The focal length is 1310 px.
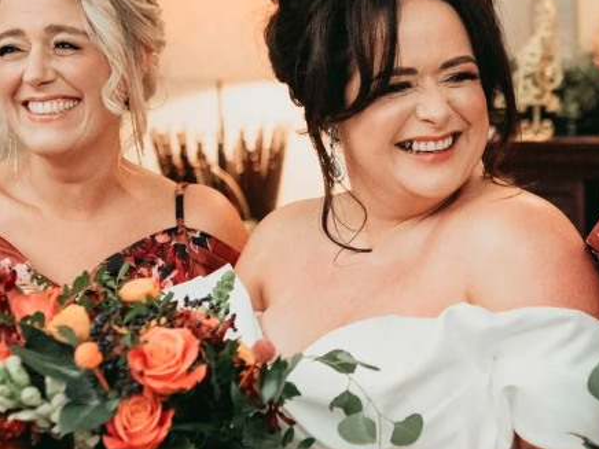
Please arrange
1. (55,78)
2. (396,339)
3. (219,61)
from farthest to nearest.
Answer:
1. (219,61)
2. (55,78)
3. (396,339)

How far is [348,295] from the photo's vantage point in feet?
5.71

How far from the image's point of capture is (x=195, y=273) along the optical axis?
220cm

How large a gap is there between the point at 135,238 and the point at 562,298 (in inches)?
34.8

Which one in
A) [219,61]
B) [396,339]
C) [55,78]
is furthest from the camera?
[219,61]

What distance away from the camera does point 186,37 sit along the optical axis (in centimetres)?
373

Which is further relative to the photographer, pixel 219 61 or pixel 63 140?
pixel 219 61

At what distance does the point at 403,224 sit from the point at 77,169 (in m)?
0.71

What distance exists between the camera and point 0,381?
4.52 ft

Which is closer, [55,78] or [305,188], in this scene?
[55,78]

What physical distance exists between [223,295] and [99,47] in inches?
33.2

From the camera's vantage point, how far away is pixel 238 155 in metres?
3.86

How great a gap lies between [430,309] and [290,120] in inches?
97.2

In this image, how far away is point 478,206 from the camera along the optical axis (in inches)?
67.5

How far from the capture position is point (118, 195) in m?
2.31

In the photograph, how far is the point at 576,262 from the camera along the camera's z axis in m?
1.64

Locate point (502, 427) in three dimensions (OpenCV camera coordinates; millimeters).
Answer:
(248, 249, 1592)

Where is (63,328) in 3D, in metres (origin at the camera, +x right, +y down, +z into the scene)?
(-0.25, 0.11, 1.40)

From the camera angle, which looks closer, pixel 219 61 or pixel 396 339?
pixel 396 339

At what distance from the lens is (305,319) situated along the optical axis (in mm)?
1754

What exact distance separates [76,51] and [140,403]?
1.00 meters

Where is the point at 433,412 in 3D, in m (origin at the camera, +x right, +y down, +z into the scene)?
(0.16, 0.23, 1.58)

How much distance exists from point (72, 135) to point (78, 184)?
0.11 metres
